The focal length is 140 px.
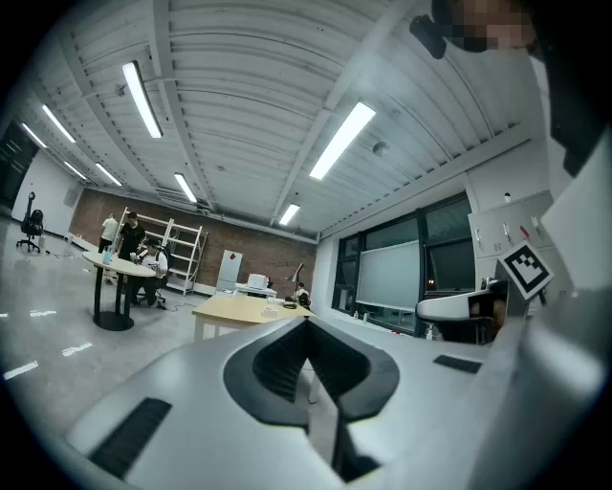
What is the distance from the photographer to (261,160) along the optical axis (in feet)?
7.435

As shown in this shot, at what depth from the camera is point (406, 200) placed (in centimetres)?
223.9

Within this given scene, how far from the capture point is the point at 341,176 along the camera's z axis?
2.403m

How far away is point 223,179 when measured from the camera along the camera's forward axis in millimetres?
2905

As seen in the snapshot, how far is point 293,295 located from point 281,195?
3525 mm

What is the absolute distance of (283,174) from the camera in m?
2.590

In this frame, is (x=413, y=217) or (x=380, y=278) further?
(x=380, y=278)

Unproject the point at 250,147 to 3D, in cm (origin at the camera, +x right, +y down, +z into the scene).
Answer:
(-90.7, -158.5, 200.1)

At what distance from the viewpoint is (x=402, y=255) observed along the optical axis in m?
2.563

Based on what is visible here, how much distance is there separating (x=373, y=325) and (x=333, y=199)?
2848mm

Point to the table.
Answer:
[240,309]

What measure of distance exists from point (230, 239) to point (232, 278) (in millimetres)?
1413

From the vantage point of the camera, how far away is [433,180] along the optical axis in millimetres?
1731

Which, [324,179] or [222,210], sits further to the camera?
[222,210]

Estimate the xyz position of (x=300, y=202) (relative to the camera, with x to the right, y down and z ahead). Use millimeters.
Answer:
(-135, -1078, 3523)

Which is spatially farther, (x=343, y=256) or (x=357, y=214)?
(x=343, y=256)

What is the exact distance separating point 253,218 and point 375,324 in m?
4.789

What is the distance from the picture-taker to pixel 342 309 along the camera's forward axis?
390.1 centimetres
